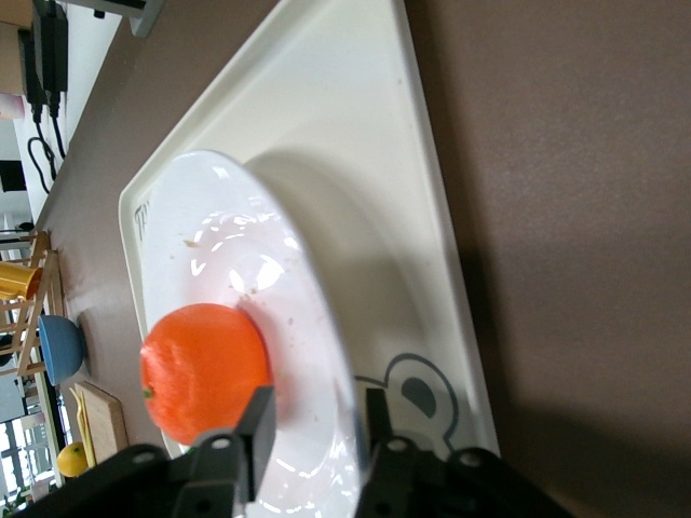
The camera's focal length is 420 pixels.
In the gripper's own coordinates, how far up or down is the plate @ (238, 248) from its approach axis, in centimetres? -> up: 5.8
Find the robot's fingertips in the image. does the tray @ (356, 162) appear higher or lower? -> Higher
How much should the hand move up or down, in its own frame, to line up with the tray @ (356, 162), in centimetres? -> up: 9.9
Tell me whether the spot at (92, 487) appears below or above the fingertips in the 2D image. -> Below
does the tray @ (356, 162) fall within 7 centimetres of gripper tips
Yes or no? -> No
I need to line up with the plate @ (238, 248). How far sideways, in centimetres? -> left: 5.1
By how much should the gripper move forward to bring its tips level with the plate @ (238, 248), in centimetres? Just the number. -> 8.1
